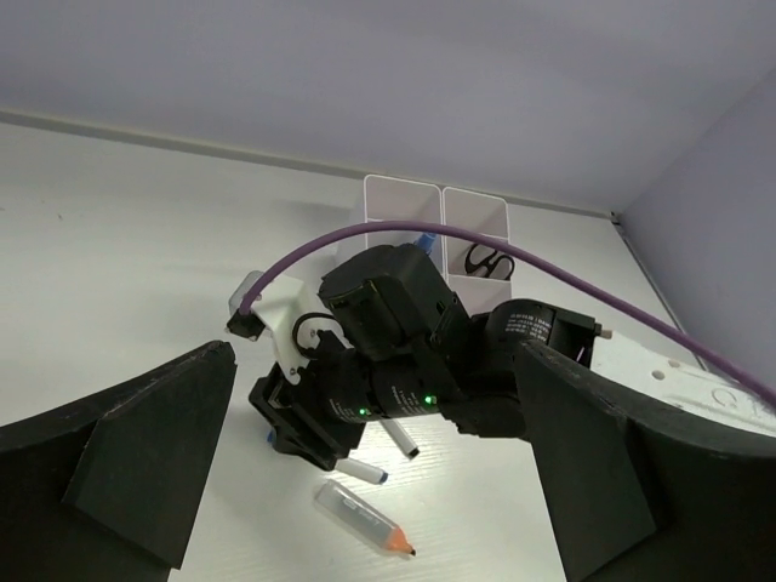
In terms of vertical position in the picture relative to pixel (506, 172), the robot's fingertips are further down.
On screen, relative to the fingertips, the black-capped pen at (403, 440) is lower.
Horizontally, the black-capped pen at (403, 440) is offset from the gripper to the right.
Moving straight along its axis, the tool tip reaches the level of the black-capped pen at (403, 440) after 112 millimeters.
